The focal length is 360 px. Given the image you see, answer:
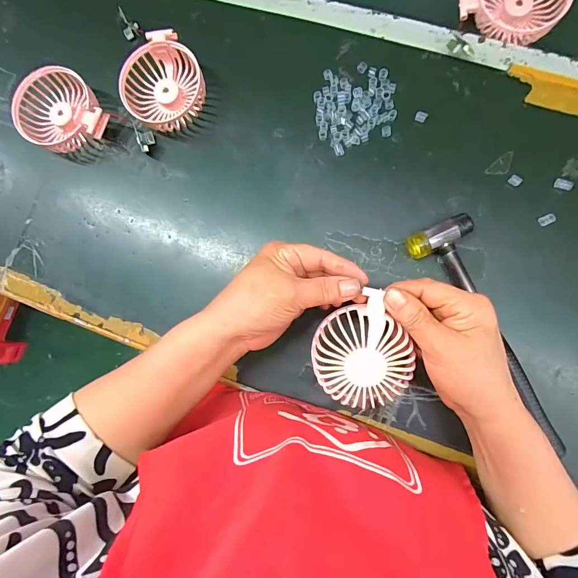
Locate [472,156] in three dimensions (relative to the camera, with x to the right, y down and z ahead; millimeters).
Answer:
(187, -136, 369)

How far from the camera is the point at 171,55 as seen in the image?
392mm

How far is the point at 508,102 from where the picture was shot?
36.7 cm

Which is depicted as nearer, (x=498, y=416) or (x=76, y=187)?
(x=498, y=416)

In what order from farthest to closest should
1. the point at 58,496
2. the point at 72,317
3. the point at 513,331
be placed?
1. the point at 72,317
2. the point at 513,331
3. the point at 58,496

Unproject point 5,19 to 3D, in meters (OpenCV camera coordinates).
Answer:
(-0.345, -0.328, 0.441)

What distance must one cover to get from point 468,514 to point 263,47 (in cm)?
47.7

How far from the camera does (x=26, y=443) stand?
272 millimetres

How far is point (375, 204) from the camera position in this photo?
0.380m

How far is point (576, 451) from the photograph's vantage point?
1.120 feet

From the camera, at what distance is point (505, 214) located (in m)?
0.362

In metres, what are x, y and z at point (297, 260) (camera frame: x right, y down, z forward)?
(0.007, -0.024, 0.301)

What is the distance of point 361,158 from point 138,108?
0.257 meters

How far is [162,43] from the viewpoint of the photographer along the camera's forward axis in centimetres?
38.0

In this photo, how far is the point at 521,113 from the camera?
1.200 feet

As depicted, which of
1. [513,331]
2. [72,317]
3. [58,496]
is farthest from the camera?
[72,317]

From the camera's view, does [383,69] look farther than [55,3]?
No

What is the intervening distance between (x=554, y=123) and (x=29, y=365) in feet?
4.622

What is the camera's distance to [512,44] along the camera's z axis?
377 millimetres

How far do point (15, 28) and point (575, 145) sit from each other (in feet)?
2.117

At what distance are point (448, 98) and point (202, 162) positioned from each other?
268mm

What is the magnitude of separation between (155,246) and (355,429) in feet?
0.926

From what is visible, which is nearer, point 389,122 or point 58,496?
point 58,496
